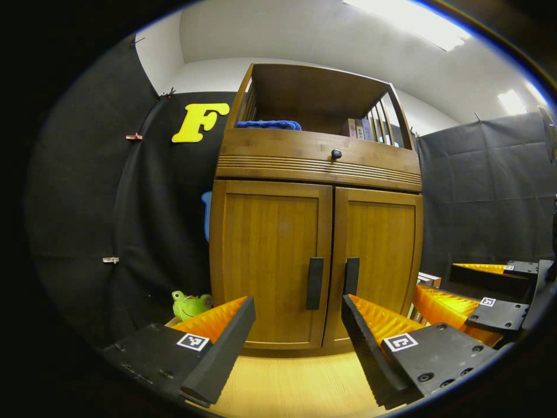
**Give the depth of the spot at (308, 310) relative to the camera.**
Approx. 39.4cm

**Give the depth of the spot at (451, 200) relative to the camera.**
Approx. 80.7cm

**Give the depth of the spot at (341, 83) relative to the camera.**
Approx. 58.6cm

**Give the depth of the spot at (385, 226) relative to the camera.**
Approx. 40.8cm

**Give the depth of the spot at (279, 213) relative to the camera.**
Approx. 41.3cm

